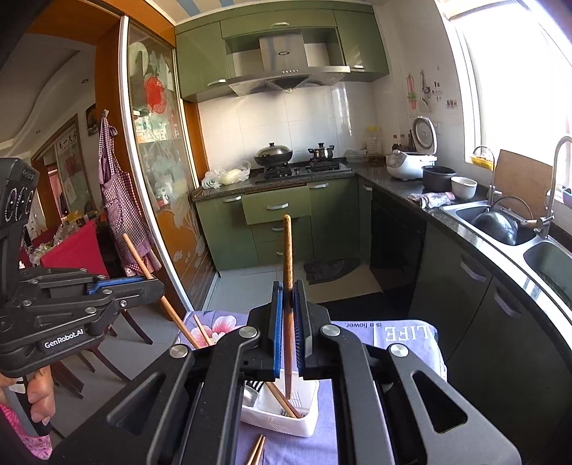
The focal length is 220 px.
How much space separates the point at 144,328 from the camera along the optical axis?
4.645ft

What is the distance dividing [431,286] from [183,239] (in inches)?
58.88

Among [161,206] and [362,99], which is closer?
[161,206]

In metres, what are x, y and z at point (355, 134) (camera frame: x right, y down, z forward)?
(0.703, -1.005, 1.944)

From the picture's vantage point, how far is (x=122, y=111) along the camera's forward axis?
75.4 centimetres

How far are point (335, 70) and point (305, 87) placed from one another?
0.531 m

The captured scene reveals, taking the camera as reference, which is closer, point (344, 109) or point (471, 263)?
point (471, 263)

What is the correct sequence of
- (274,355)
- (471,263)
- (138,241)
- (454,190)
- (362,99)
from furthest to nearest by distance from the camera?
(362,99)
(138,241)
(454,190)
(471,263)
(274,355)

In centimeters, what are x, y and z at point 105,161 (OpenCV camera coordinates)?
(-99.5, -41.7, 87.2)

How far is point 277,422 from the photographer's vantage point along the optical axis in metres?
0.203

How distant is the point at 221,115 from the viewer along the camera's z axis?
181.3cm

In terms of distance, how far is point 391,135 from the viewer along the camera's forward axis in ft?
5.510

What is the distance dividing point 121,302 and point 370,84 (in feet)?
7.981

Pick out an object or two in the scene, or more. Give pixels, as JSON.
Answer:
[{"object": "white utensil bin", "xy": [286, 411]}]

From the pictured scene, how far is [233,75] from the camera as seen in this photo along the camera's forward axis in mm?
1489

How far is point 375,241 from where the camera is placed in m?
1.424

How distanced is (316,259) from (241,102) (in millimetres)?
1605

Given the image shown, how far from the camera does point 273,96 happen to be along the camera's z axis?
5.777ft
